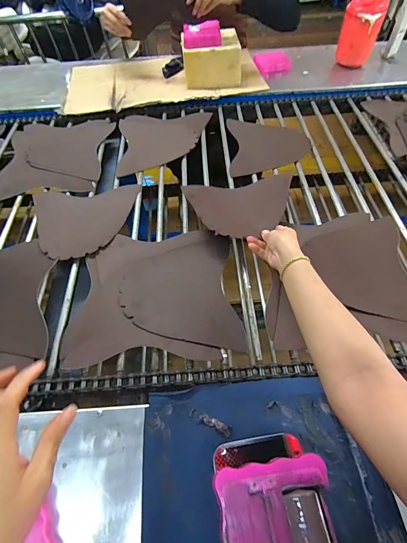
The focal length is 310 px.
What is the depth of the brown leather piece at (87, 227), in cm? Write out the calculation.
Endpoints: (33, 198), (140, 190)
Actual size ≈ 23.9 cm
Size in pixels = √((140 − 33)² + (198 − 190)²) = 107 px
Depth = focal length × actual size / size in pixels = 310 × 23.9 / 107 = 69.2 cm
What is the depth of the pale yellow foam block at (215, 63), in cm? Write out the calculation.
Endpoints: (220, 29), (220, 89)
Actual size ≈ 18.4 cm
Size in pixels = 89 − 29 = 60 px
Depth = focal length × actual size / size in pixels = 310 × 18.4 / 60 = 95.1 cm
